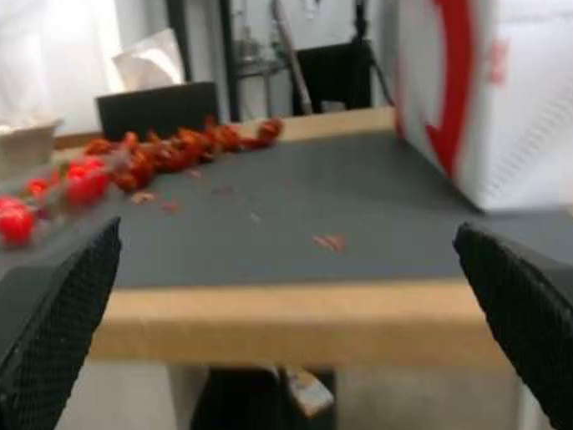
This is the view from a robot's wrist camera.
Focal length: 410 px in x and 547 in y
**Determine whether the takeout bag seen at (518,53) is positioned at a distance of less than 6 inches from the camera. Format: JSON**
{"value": false}

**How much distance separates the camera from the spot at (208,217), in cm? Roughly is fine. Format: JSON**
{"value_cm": 36}

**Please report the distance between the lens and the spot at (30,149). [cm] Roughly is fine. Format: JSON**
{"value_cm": 55}

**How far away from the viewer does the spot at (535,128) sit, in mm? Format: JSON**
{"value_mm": 280}

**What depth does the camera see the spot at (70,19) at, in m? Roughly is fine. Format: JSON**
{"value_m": 0.82}

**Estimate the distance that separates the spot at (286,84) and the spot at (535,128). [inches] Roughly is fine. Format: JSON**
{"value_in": 97}

